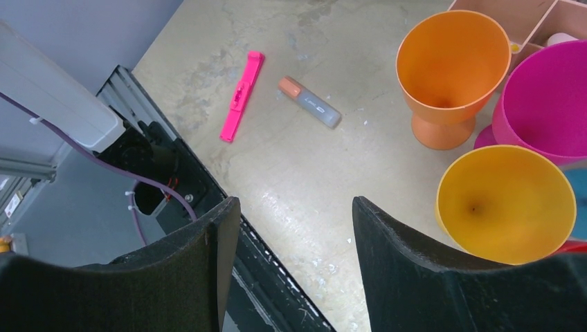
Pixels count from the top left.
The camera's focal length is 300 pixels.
What distance is point <37, 192> from the camera at?
A. 1.093 m
B. 0.701 m
B
Kindly provide the distance between point <509, 113> and the table near <311, 173>.
A. 0.496 m
B. 0.251 m
C. 0.980 m
B
I'd like to know how much farther the table near <311, 173> is than point <381, 316> from where the camera is.
A. 0.106 m
B. 0.346 m
C. 0.192 m
B
Range to point <444, 111>?
A. 0.233 m
B. 0.357 m
A
Say whether point <485, 265> is located less than 0.025 m from the camera that shot this.
A. No
B. Yes
A
